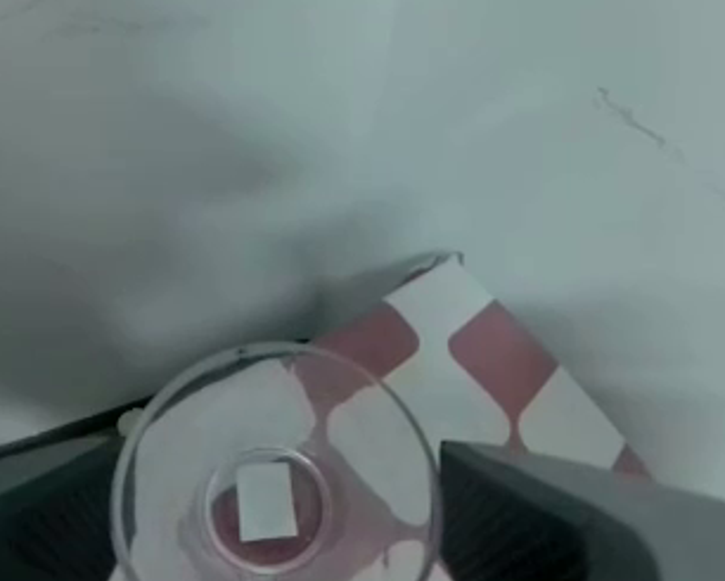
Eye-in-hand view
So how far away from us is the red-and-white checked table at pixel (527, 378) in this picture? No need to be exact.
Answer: 22cm
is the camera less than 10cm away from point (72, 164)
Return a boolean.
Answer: false
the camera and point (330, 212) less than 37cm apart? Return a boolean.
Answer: false
